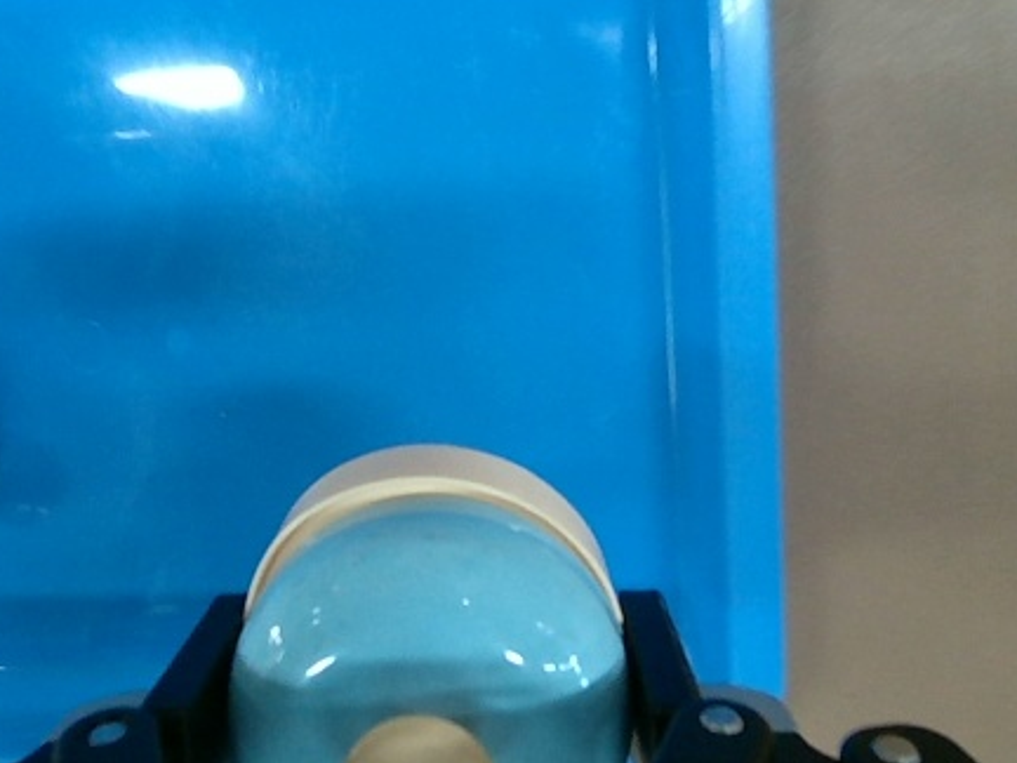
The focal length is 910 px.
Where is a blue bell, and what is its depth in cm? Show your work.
Position in the image: (431, 651)
Opposite edges: (236, 652), (625, 652)
Apparent size = 625 - 236 = 389 px
Physical size ≈ 5.5 cm
Depth = focal length · physical size / apparent size = 910 · 5.5 / 389 = 12.9 cm
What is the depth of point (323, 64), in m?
0.249
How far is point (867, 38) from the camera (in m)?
0.235
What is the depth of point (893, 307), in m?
0.248
